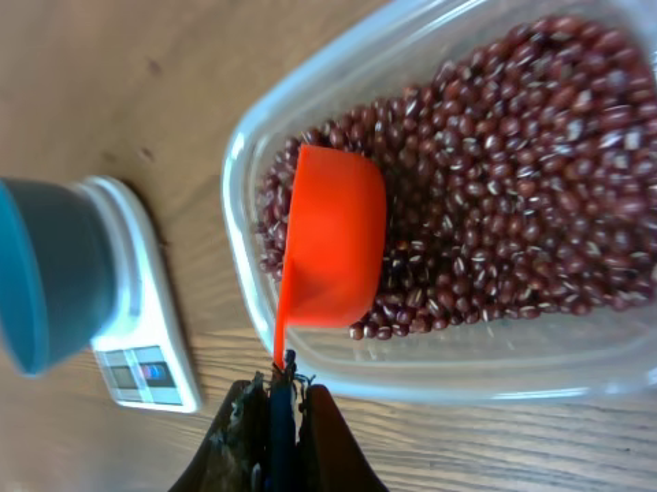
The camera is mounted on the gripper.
camera range to the spot at x=400, y=297 (centimetres): 17.6
the spot at x=175, y=377 range from camera (centimetres): 35.5
the spot at x=248, y=342 vs the spot at x=346, y=417 depth delta (centimetres): 4.9
